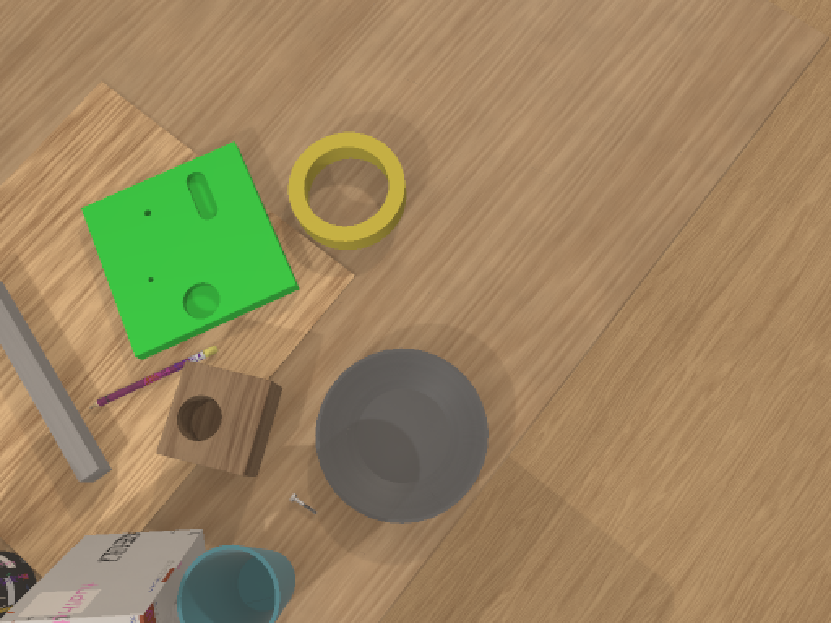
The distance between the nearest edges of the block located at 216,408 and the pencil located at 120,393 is 6 millimetres.
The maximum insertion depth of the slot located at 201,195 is 7 millimetres.
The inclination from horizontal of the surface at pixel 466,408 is 39 deg.
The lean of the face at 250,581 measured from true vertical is 90 deg.
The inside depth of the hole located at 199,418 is 36 millimetres.
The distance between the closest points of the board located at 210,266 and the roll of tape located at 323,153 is 23 millimetres.
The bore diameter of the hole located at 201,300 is 33 millimetres.
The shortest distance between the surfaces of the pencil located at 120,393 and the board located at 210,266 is 16 millimetres.
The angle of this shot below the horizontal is 76 deg.
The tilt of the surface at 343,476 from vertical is 51 deg.
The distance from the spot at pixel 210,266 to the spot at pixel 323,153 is 143 millimetres.
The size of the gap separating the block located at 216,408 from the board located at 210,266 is 29 millimetres.
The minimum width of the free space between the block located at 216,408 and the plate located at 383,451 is 41 millimetres.
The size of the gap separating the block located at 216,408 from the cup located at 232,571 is 54 millimetres.
